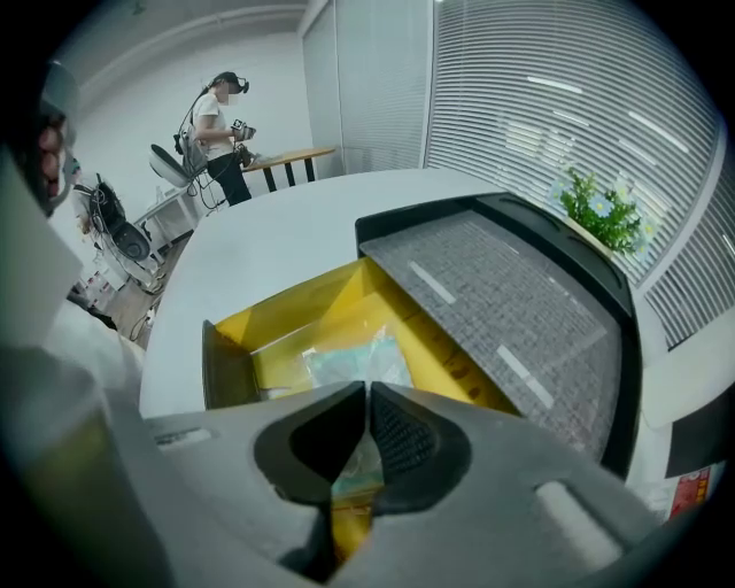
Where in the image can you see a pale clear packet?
(356, 356)

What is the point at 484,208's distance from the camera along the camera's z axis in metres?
0.157

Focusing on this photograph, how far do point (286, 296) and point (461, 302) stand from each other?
0.111m

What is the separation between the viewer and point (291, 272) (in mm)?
198

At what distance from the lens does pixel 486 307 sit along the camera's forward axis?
3.37 inches

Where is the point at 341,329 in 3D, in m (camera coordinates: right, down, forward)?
(-0.023, 0.027, 0.143)

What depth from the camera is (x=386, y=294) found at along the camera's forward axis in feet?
0.542

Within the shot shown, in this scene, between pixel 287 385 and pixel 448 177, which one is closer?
pixel 287 385

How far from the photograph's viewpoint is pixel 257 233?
0.879 feet

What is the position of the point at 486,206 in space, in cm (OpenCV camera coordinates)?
(12.5, -9.7, 15.4)

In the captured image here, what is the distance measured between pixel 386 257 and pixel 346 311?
0.064 meters

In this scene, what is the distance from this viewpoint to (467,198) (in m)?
0.159

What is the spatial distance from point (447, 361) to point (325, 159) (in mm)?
2703

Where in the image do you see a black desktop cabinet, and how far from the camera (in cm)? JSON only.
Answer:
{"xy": [493, 309], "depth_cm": 8.4}

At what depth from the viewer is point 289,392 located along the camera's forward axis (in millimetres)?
110

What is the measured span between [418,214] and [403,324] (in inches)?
3.76

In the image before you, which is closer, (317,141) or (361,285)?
(361,285)

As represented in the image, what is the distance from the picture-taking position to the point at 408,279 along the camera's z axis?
0.101 m
